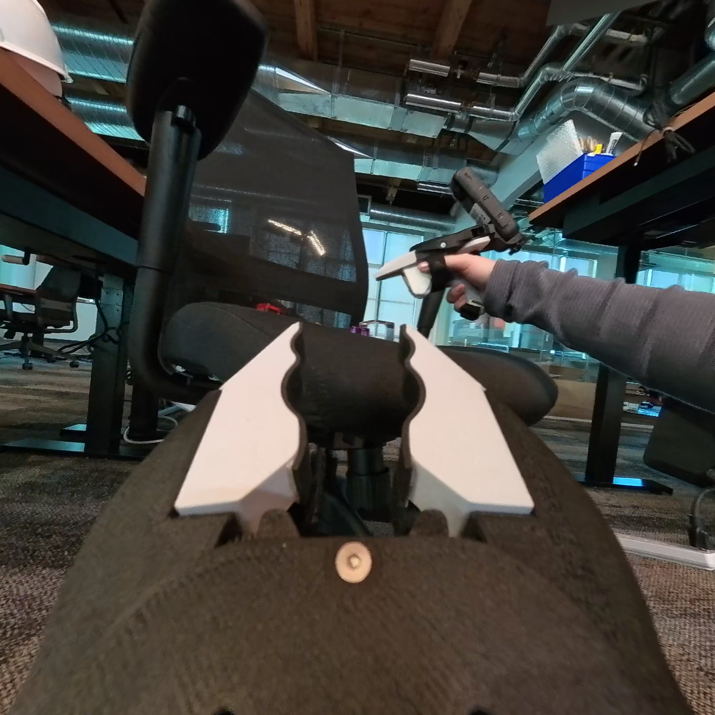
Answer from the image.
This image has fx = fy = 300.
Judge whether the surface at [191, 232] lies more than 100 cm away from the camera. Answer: Nope
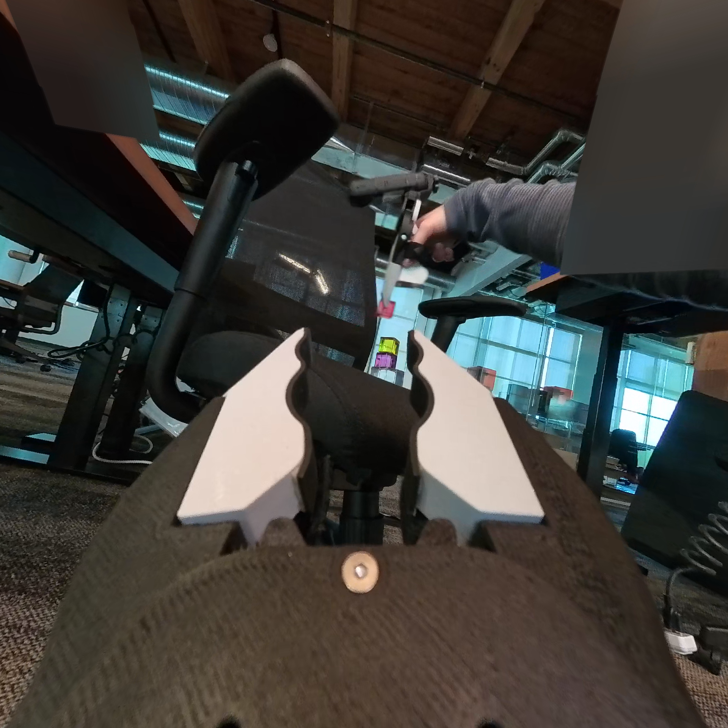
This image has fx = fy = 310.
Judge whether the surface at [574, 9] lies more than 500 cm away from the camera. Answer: Nope
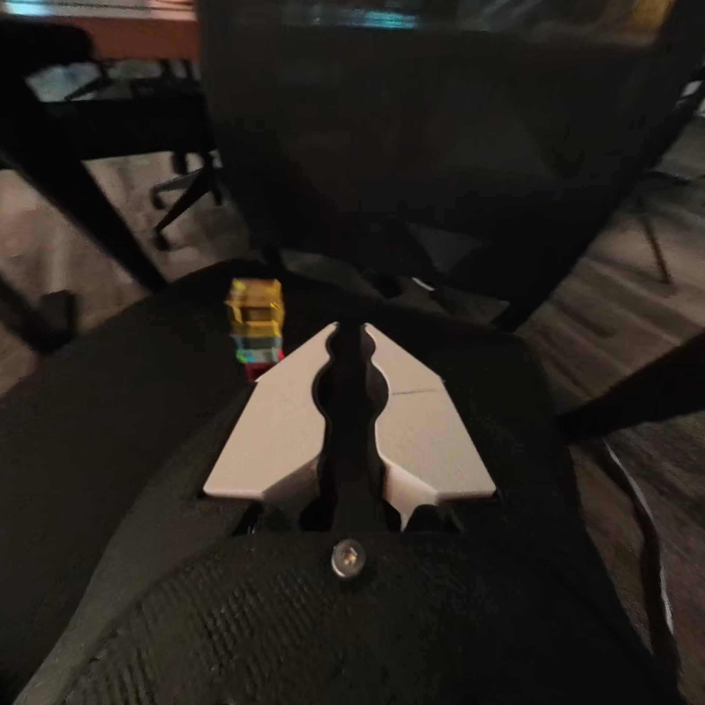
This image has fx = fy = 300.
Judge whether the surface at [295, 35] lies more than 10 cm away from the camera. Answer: Yep
